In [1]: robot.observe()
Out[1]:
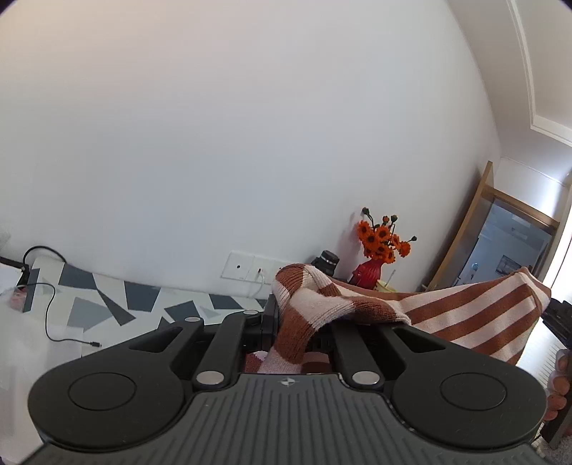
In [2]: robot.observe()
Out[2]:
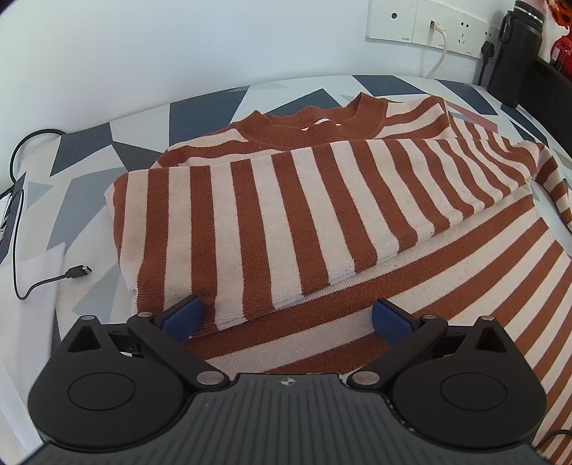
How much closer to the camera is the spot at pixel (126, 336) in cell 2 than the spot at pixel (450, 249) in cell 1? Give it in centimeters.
160 centimetres.
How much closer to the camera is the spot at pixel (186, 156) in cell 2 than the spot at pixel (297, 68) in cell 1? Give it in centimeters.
43 centimetres.
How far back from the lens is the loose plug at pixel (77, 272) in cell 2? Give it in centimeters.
16 centimetres.
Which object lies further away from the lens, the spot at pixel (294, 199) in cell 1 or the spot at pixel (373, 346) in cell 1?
The spot at pixel (294, 199) in cell 1.
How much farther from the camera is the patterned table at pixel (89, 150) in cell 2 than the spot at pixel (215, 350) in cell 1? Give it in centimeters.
19 centimetres.
